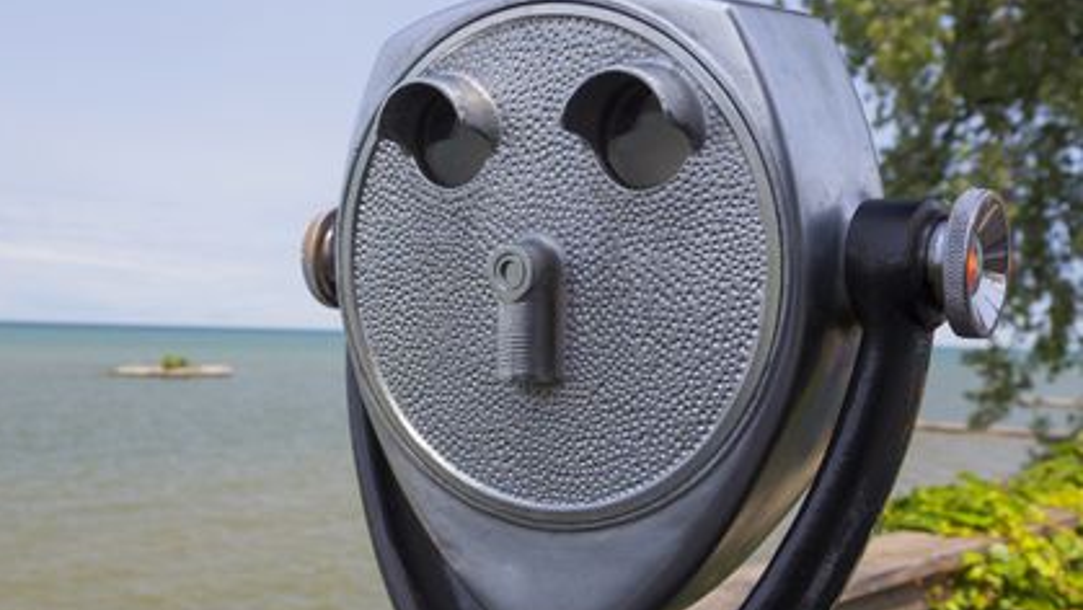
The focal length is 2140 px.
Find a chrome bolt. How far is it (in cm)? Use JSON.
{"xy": [973, 262], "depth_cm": 121.4}
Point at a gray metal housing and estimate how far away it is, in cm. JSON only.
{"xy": [792, 376], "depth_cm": 119.9}
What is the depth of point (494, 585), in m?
1.325
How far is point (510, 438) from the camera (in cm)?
130.6
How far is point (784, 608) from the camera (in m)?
1.268
